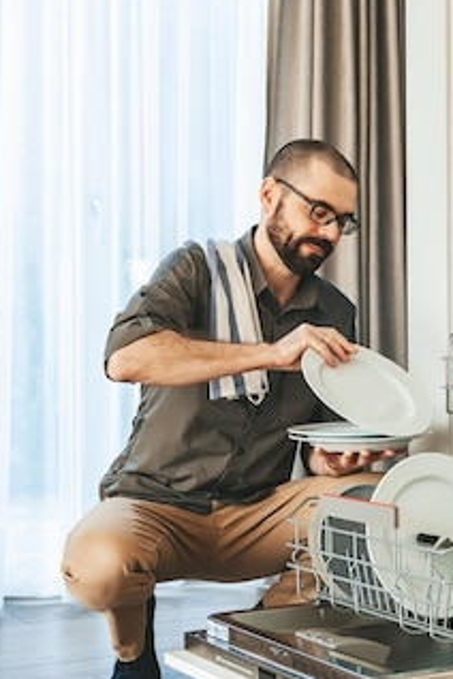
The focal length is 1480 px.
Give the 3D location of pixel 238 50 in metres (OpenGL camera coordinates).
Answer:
(0.03, 0.85, -4.33)

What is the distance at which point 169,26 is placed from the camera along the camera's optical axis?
4.24m

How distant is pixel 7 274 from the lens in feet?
13.1

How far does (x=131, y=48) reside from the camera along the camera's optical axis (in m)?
4.18

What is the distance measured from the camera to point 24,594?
4.08 meters

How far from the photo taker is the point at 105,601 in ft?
9.86

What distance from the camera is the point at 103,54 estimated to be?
4.15 meters

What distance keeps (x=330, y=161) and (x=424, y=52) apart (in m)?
0.31

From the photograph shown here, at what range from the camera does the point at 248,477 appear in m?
3.26

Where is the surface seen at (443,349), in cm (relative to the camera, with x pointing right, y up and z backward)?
(44, -2, -304)

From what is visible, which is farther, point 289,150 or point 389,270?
point 389,270

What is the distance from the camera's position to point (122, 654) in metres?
3.09

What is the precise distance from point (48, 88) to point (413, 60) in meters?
1.27

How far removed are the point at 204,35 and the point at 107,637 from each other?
1738mm

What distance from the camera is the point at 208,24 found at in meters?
4.28

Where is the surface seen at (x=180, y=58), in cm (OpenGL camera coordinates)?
(-13, 81, -424)

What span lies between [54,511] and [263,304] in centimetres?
112

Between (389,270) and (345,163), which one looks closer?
(345,163)

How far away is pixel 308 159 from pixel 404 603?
1151 mm

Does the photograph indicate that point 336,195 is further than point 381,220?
No

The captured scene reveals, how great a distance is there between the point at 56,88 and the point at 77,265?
49 cm
